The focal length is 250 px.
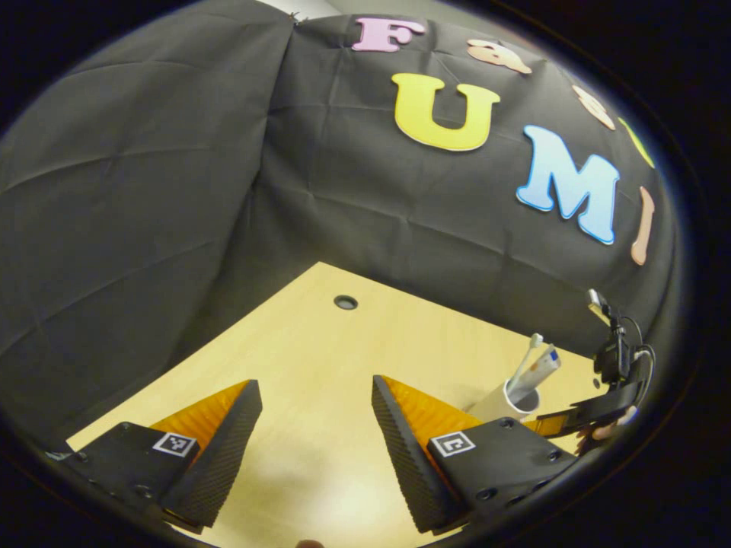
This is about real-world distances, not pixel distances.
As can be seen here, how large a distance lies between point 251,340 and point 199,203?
2.015 ft

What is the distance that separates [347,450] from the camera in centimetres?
25.4

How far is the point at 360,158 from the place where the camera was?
2.583 ft

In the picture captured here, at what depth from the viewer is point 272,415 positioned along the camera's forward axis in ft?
0.887

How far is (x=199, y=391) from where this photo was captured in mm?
253

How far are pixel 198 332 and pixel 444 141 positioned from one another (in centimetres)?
125.6

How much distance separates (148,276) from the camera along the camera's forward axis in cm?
51.4

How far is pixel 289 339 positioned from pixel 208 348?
15.8cm

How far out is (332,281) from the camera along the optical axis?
27.31 inches

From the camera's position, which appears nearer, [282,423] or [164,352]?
[282,423]

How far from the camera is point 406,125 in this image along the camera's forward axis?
69.9 cm

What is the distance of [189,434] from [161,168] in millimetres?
776

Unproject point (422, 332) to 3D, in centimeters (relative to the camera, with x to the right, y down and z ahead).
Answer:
(14.8, 16.4, 57.7)

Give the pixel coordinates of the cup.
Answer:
(502, 401)

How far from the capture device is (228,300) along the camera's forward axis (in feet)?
3.144

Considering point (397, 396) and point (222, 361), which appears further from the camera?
point (222, 361)

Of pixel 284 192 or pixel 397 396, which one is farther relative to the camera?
pixel 284 192

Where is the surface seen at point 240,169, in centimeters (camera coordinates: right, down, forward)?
(-48.6, -49.2, 79.7)
